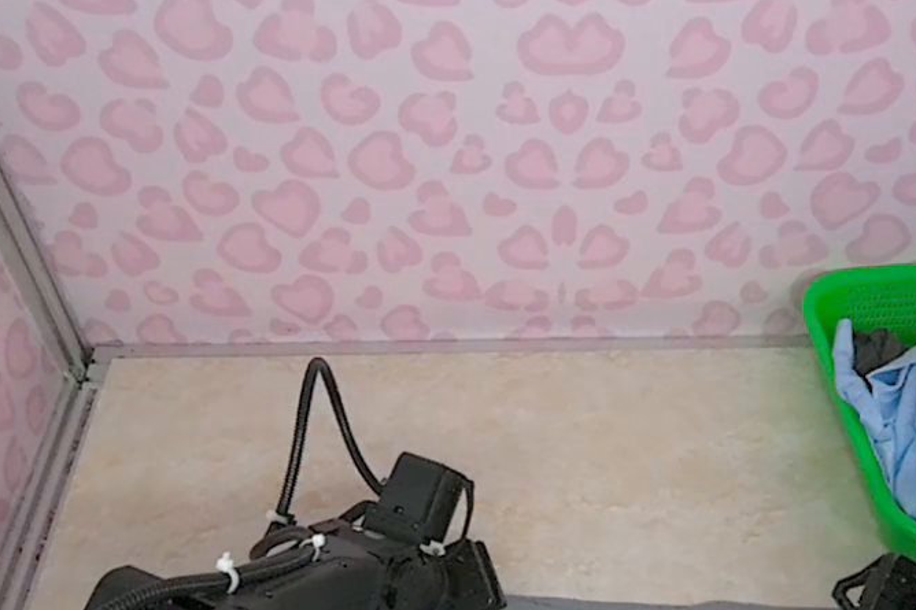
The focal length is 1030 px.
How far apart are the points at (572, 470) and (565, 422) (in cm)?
6.5
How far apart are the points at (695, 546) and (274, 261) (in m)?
0.566
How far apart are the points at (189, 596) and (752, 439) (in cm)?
74.0
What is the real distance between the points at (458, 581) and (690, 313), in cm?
50.7
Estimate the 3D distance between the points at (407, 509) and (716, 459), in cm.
44.8
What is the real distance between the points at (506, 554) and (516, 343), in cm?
31.4
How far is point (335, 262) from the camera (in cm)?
116.9
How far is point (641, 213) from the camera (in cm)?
112.5
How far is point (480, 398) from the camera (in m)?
1.179
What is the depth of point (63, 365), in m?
1.246
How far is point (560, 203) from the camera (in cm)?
111.7
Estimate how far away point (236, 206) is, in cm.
111.3
